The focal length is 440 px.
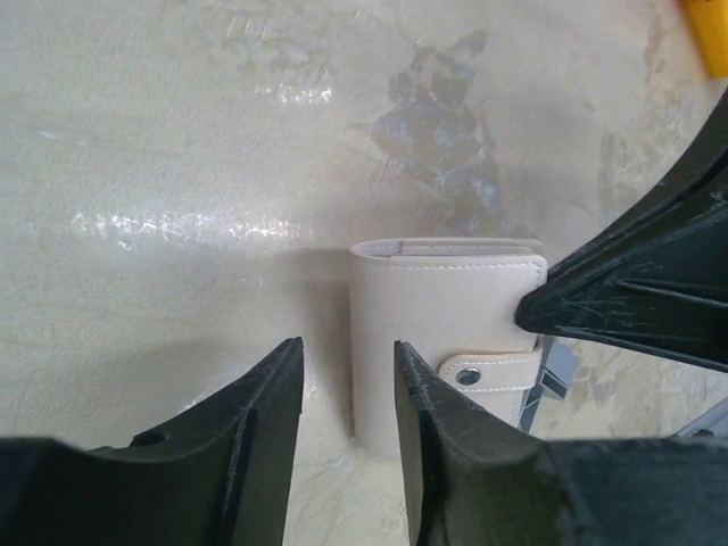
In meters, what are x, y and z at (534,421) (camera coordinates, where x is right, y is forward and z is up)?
(0.115, 0.310, -0.102)

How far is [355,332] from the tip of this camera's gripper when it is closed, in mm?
37

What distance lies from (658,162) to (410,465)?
43.7 centimetres

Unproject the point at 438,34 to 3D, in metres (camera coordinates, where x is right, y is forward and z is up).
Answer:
(0.038, 0.247, 0.136)

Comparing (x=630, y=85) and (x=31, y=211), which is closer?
(x=31, y=211)

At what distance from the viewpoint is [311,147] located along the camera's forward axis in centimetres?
20.2

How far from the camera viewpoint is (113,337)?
0.157 meters

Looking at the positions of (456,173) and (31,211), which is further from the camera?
(456,173)

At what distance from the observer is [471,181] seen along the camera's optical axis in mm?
265

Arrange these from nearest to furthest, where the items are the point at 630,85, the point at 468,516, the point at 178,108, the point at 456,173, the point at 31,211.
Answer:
the point at 468,516 → the point at 31,211 → the point at 178,108 → the point at 456,173 → the point at 630,85

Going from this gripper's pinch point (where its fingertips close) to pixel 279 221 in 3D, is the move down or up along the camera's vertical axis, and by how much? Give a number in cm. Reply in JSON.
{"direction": "up", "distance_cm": 4.9}

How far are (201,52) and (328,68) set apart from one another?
5.8cm

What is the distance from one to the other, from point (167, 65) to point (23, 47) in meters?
0.043

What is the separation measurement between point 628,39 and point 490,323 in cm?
35.2

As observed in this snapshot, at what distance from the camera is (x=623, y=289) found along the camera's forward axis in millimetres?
156

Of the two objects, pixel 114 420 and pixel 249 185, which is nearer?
pixel 114 420

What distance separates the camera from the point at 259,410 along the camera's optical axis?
9.1 cm

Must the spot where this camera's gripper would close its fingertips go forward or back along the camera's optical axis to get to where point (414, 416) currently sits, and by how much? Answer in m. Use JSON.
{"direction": "back", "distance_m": 0.052}

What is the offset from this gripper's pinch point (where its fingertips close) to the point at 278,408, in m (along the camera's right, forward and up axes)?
(-0.015, -0.038, -0.008)

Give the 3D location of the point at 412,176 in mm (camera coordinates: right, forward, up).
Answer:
(22, 238, 53)

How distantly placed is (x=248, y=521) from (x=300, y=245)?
132 mm

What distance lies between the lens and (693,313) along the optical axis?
15.9cm

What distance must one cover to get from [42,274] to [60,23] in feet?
0.275

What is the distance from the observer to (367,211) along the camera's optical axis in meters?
0.221

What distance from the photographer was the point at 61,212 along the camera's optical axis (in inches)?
5.81

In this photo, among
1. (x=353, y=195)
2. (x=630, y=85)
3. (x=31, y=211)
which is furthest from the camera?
(x=630, y=85)

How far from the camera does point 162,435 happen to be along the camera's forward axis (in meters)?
0.073
